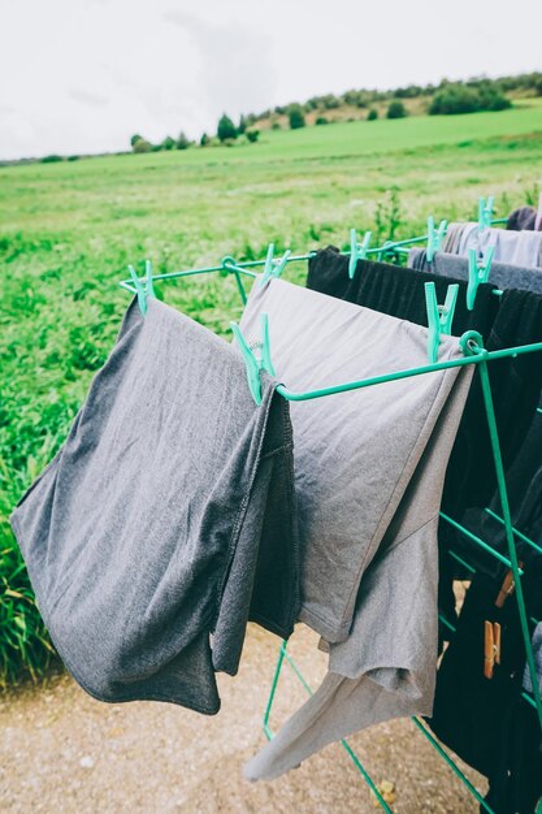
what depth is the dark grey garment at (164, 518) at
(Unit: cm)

78.9

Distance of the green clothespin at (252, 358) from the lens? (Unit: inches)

27.9

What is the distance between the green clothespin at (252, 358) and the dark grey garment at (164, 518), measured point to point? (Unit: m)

0.185

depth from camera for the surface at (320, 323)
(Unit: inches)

35.2

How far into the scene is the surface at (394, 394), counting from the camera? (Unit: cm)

75.3

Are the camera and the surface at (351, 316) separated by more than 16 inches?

Yes.

